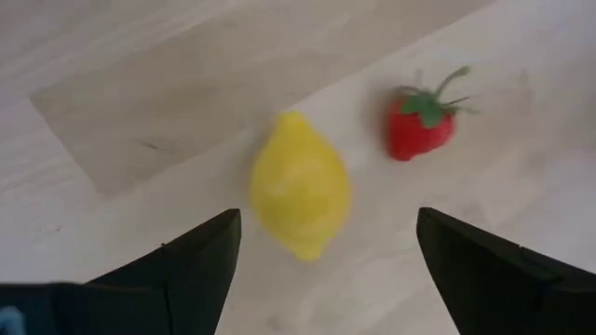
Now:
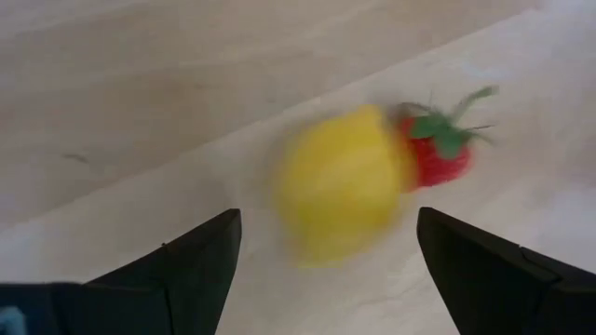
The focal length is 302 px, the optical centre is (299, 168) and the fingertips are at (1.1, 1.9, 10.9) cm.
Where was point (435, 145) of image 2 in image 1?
[421, 118]
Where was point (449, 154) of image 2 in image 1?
[432, 125]
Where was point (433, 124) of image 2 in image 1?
[420, 101]
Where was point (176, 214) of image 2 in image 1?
[215, 191]
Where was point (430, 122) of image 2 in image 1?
[418, 100]
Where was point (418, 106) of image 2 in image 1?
[411, 88]
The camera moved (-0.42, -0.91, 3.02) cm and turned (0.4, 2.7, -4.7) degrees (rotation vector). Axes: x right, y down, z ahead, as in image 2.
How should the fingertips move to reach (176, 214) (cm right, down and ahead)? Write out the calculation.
In image 1: (215, 191)
Lens distortion: small
Without the rotation = (215, 191) rotated by (-0.4, -2.7, 4.7) degrees = (198, 186)
Shift in y = 186 - 214 = -28 px
Pixels from centre = 186 - 168 = 18 px
Depth = (focal length × move down - pixels from centre × move ahead) / shift = (302 × (-0.91) - 18 × 3.02) / (-28) = (-274.82 - 54.36) / (-28) = -329.18 / (-28) = 11.8 cm
Right of the camera = (x - centre x) × depth / focal length = (176 - 299) × 11.8 / 302 = -4.8 cm
Down from the camera = (y - centre y) × depth / focal length = (214 - 168) × 11.8 / 302 = 1.8 cm
Offset = (right, down, depth) - fingertips = (-4.8, 1.8, 11.8) - (1.1, 1.9, 10.9) = (-5.9, -0.1, 0.9) cm
Is that point where the fingertips would close? no
